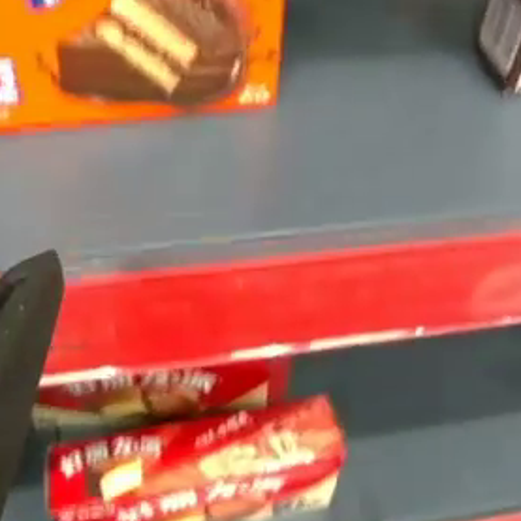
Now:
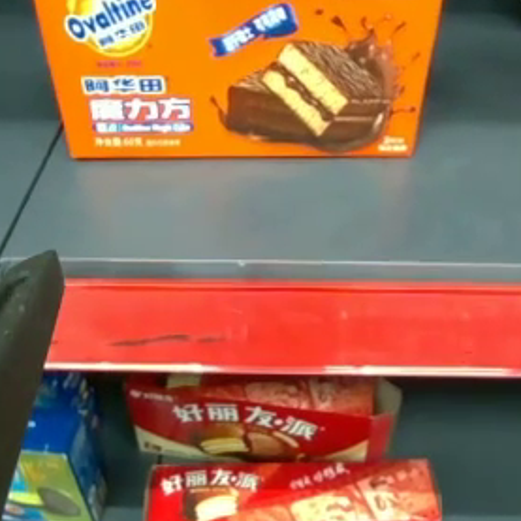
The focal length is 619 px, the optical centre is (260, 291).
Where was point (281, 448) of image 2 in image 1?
[181, 404]
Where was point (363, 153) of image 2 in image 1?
[223, 106]
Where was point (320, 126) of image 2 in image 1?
[171, 82]
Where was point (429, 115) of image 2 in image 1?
[290, 57]
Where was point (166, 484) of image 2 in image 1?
[66, 462]
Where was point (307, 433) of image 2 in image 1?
[206, 385]
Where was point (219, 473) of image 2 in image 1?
[120, 441]
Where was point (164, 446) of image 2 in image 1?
[61, 419]
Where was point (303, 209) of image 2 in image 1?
[164, 180]
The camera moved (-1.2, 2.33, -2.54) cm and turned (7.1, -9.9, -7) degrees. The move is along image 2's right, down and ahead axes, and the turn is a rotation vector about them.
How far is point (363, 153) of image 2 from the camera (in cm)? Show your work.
Same point in image 1: (223, 106)
Lens distortion: small
Corrected for the turn = (223, 106) rotated by (-7.1, 9.9, 7) degrees = (347, 189)
Parallax in y = 189 - 153 = 36 px
Pixels from centre = 189 - 291 = -102 px
Depth = (focal length * move down - pixels from centre * move ahead) / parallax = (619 * 2.33 - (-102) * (-2.54)) / 36 = (1442.27 - 259.08) / 36 = 1183.19 / 36 = 32.9 cm
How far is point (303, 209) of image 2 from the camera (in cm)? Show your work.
Same point in image 1: (164, 180)
Lens distortion: small
Corrected for the turn = (164, 180) rotated by (-7.1, 9.9, 7) degrees = (281, 254)
Parallax in y = 254 - 209 = 45 px
Pixels from centre = 254 - 291 = -37 px
Depth = (focal length * move down - pixels from centre * move ahead) / parallax = (619 * 2.33 - (-37) * (-2.54)) / 45 = (1442.27 - 93.98) / 45 = 1348.29 / 45 = 30.0 cm
